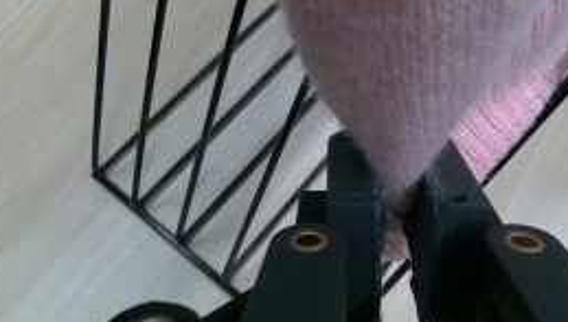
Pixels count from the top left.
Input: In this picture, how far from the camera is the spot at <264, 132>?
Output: 11.4 in
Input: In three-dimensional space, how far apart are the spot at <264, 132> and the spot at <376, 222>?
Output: 8.4 in
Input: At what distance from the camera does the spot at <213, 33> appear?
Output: 12.3 in
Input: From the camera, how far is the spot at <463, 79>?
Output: 2.7 in
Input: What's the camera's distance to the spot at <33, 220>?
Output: 10.7 in
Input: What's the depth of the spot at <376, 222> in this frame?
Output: 3.2 in
